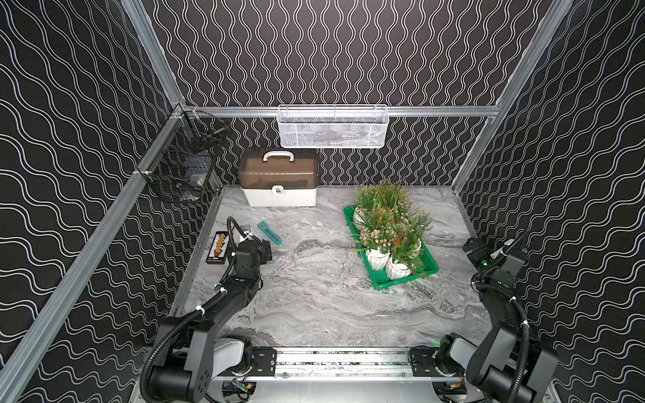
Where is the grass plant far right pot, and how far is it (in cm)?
(403, 259), 88.5 cm
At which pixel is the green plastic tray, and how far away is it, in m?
(426, 264), 0.950 m
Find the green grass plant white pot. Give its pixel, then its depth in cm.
(368, 200), 100.5 cm
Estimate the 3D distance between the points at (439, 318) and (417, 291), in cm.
10.8
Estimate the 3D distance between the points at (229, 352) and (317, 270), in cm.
42.7
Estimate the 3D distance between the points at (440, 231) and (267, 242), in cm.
71.9
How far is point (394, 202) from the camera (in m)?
0.960
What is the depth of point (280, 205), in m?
1.129
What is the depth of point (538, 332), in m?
0.778
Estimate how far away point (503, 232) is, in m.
0.928
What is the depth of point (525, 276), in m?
0.823
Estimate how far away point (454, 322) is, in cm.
83.7
